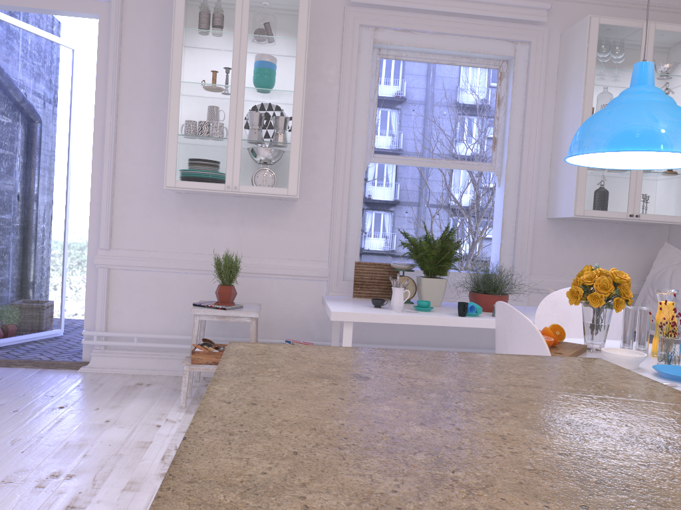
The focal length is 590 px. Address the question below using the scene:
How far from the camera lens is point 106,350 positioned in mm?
3982

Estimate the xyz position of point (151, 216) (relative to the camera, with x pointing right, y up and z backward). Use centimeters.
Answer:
(-127, 26, -398)

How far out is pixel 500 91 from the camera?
14.2 feet

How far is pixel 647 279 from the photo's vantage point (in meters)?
4.17

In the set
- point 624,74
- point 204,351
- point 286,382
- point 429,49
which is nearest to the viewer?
point 286,382

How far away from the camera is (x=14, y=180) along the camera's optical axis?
4408 mm

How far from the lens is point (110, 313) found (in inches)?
157

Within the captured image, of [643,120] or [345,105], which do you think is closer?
[643,120]

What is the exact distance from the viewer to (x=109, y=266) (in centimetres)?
396

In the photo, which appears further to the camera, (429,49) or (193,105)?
(429,49)

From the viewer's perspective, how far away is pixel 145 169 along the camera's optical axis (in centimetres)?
396

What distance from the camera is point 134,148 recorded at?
13.0ft

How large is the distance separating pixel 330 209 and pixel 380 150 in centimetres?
59

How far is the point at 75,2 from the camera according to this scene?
392 cm

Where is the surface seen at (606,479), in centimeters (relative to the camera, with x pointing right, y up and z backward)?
(22, -19, -50)

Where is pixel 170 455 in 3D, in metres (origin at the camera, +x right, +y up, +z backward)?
(-0.75, -0.89, -2.62)

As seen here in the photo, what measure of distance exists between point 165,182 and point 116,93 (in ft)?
2.61

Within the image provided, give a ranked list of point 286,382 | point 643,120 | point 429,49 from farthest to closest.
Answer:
point 429,49, point 643,120, point 286,382

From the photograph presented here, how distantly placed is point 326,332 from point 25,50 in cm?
308

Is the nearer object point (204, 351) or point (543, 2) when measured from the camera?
point (204, 351)

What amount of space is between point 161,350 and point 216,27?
214cm

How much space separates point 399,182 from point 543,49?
3440mm

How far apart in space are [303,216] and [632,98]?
2.27 metres
